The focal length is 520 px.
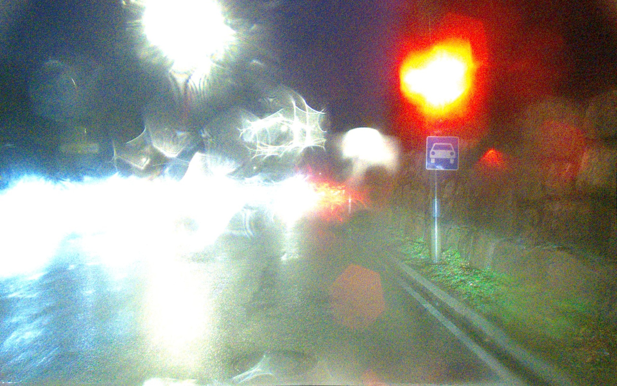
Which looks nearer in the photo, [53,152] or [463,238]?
[463,238]

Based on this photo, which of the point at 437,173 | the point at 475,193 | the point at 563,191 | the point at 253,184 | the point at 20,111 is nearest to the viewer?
the point at 563,191

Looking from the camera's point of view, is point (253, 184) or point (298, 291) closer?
point (298, 291)

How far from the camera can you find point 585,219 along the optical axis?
560cm

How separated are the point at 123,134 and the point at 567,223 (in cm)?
1657

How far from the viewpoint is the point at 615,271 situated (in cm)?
514

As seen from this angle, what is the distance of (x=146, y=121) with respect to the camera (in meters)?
19.4

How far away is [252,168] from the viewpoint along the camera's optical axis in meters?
70.2

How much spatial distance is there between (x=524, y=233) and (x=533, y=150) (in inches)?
43.7

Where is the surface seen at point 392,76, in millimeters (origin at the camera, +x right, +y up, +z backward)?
(1491, 2026, -9743)

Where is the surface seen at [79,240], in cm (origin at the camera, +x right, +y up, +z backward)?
(-839, -174, -1862)

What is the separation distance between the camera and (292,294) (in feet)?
25.6

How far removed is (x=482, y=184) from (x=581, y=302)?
13.8 feet

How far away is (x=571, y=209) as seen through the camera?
5.97 meters

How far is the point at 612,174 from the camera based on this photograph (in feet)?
17.4

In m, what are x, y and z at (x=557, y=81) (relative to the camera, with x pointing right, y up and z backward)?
(6.81, 2.88, -14.50)

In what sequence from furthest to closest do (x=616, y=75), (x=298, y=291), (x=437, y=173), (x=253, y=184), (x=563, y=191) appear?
(x=253, y=184), (x=616, y=75), (x=437, y=173), (x=298, y=291), (x=563, y=191)

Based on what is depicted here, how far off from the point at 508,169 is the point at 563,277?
382cm

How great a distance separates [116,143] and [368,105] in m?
11.3

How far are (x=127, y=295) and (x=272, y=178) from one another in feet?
207

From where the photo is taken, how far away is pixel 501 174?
31.4 ft

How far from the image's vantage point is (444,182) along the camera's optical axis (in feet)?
38.6

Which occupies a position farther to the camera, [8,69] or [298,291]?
[8,69]
